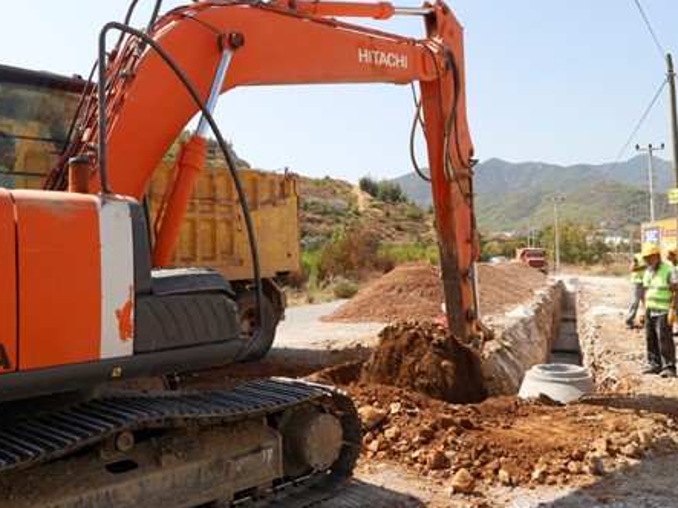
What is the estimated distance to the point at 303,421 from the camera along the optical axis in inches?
168

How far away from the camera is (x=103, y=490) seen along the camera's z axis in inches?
126

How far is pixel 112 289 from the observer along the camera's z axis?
9.98 ft

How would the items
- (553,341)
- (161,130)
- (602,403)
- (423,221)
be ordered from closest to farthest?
(161,130)
(602,403)
(553,341)
(423,221)

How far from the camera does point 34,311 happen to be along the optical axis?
9.17 feet

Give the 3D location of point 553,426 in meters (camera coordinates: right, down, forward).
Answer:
(1.81, 1.45, 5.83)

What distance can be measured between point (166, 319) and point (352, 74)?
3.49 m

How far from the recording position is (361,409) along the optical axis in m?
5.81

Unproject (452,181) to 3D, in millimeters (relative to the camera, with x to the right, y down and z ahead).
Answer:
(1148, -740, 6902)

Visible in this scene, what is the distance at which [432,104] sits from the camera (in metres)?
7.00

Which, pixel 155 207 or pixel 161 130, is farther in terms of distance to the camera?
pixel 155 207

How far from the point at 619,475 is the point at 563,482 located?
18.2 inches

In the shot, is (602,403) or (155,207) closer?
(602,403)

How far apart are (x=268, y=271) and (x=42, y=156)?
6.00 meters

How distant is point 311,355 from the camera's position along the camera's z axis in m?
11.0

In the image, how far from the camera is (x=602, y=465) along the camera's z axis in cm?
496

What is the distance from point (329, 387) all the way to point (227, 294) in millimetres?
1148

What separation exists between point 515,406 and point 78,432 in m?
4.51

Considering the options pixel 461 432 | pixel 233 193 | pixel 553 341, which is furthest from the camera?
pixel 553 341

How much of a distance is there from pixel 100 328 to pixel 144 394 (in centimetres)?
91

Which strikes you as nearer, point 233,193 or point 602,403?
point 602,403

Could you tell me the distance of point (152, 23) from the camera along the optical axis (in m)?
4.30

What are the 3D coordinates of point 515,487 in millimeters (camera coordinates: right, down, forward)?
(1195, 1585, 4688)
